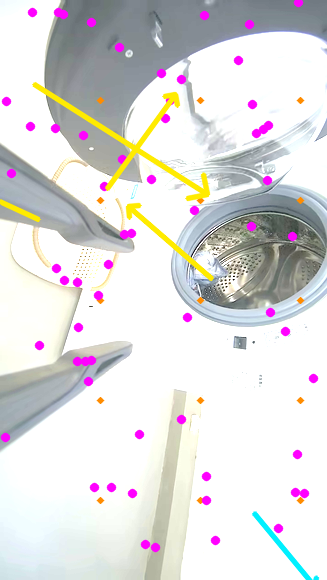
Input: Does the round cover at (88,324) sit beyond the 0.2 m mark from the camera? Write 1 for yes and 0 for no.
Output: 1
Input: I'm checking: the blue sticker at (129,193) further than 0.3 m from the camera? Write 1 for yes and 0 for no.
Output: 1
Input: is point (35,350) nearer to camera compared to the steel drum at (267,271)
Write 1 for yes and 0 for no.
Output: 1
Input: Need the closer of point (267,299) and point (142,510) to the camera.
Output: Point (267,299).
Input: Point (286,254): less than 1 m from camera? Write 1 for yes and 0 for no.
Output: 1
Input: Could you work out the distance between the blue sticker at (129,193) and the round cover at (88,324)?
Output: Around 0.406 m.
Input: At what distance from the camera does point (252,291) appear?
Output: Around 0.692 m.
